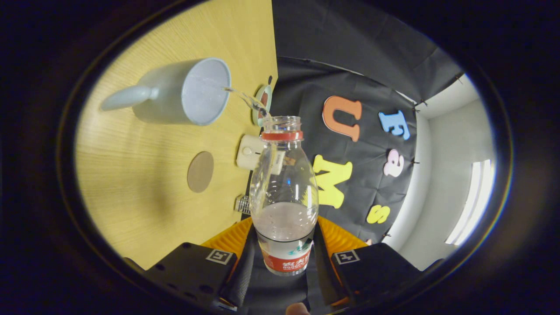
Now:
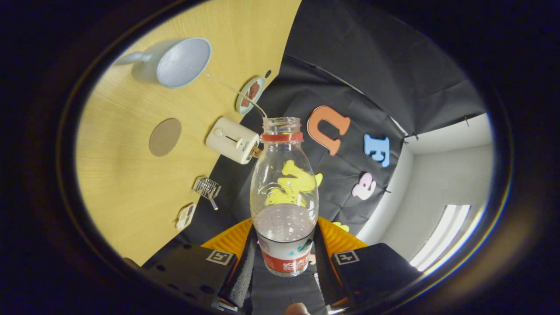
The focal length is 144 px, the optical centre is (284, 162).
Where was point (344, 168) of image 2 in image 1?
[371, 150]
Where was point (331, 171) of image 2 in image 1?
[359, 156]
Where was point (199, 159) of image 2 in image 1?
[234, 182]
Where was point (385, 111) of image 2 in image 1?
[389, 86]
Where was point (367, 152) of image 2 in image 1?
[386, 129]
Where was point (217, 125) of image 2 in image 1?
[243, 144]
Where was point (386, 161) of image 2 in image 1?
[406, 133]
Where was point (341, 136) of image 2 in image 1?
[357, 121]
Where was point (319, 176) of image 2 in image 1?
[348, 164]
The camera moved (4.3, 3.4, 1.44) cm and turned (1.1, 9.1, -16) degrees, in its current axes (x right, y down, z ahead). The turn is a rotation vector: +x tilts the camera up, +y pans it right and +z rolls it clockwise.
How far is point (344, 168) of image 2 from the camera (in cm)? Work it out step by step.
Same point in image 1: (371, 150)
Lens distortion: too large to triangulate
Depth by eye ~ 99.4 cm
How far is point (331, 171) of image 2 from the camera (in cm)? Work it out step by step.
Same point in image 1: (359, 156)
Lens distortion: too large to triangulate
Depth by eye ~ 96.5 cm
